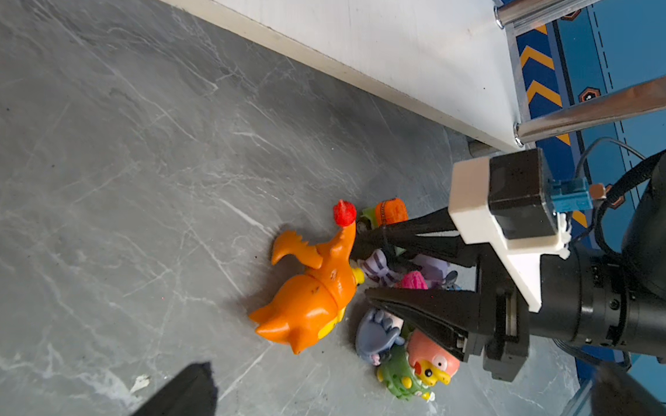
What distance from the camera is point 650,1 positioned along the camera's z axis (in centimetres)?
64.4

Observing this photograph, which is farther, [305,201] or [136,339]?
[305,201]

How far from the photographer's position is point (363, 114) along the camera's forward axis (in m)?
0.352

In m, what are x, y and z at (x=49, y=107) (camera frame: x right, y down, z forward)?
(-0.125, -0.044, 0.200)

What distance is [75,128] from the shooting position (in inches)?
8.07

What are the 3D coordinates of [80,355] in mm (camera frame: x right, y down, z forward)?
(-104, 57, 199)

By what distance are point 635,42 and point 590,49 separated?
8.5 centimetres

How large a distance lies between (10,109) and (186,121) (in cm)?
7.3

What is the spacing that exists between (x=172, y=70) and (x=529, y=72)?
820mm

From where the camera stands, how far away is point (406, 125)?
15.76 inches

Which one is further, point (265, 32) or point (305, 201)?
point (305, 201)

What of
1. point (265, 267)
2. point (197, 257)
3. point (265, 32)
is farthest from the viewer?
point (265, 267)

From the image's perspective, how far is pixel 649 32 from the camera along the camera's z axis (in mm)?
645

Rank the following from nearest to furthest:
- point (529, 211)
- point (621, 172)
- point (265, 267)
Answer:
point (529, 211), point (265, 267), point (621, 172)

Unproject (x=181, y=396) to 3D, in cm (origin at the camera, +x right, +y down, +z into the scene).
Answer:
(-2.9, 3.5, 9.2)

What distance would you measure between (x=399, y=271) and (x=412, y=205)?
0.296 feet

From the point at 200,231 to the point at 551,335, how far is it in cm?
21.7

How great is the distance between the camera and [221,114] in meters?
0.257

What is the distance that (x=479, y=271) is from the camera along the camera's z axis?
24.0 centimetres

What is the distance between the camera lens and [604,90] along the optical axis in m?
0.703

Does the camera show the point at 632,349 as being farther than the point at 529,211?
Yes

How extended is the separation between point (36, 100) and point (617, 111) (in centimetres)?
47.9

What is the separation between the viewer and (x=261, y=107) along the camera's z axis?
0.278m
